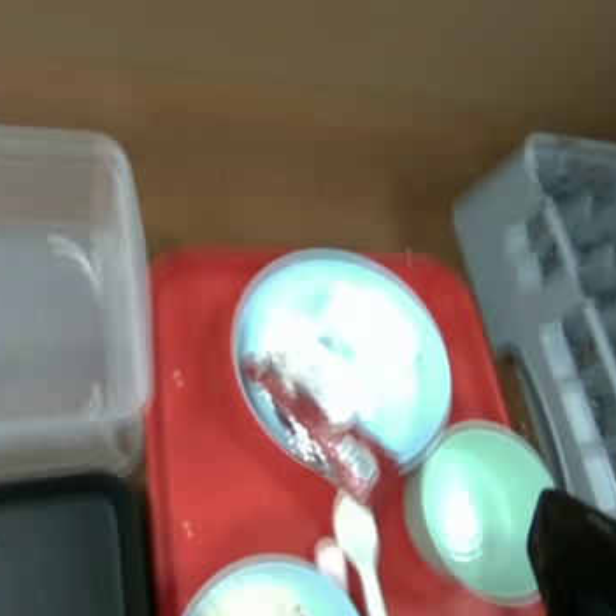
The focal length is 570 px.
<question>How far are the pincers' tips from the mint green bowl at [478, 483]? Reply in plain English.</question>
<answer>About 411 millimeters from the mint green bowl.</answer>
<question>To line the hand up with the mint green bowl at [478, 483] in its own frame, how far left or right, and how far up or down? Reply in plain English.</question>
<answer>Shift 175 millimeters right and 246 millimeters down.</answer>
